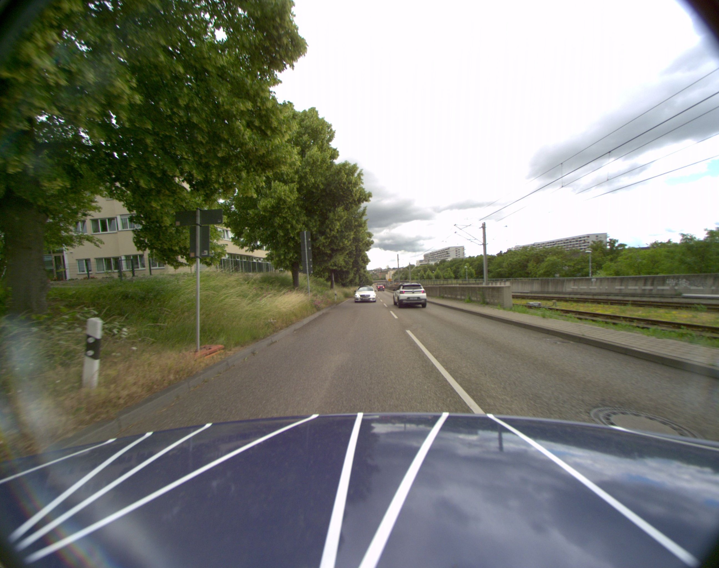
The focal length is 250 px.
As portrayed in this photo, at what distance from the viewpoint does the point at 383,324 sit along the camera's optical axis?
33.6 feet

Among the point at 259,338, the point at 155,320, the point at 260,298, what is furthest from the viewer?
the point at 260,298

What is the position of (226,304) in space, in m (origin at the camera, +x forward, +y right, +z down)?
(9.93, -5.29, 0.69)

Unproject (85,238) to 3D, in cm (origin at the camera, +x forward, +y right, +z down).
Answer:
(1113, -1215, -210)

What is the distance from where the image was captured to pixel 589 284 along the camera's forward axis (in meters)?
20.2

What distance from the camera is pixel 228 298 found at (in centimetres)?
1012

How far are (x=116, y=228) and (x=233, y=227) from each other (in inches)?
868

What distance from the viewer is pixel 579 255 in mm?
62891

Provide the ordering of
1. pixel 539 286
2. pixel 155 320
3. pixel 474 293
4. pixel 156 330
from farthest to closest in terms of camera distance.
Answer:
pixel 539 286 > pixel 474 293 > pixel 155 320 > pixel 156 330

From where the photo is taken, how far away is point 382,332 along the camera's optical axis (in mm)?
8697

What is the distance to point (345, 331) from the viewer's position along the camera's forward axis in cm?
897

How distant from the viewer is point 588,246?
6360 cm

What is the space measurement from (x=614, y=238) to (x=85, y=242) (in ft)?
289

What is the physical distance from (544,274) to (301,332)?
73739 mm

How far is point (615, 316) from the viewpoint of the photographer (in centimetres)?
1176

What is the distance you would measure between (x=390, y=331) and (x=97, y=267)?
30.0 meters

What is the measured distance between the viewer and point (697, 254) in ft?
63.0

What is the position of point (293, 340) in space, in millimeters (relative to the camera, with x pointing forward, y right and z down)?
(7715, -2061, 1642)

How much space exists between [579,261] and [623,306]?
187 feet

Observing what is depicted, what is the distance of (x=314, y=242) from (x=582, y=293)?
868 inches

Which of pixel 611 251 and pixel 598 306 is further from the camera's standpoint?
pixel 611 251

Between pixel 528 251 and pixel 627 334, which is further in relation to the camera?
pixel 528 251

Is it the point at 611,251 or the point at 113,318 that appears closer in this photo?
the point at 113,318
